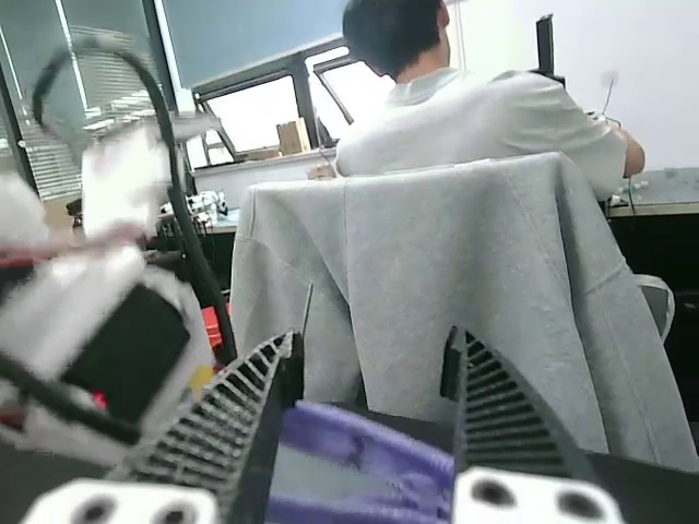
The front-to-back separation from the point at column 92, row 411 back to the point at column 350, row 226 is forty-nine centimetres.
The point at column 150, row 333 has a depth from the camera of thirteen centimetres.
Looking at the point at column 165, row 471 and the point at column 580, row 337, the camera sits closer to the point at column 165, row 471.
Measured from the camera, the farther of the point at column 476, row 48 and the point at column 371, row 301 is the point at column 476, row 48.
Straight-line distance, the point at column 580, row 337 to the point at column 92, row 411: fifty centimetres.
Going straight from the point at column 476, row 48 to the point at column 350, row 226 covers one hundred seventy centimetres.
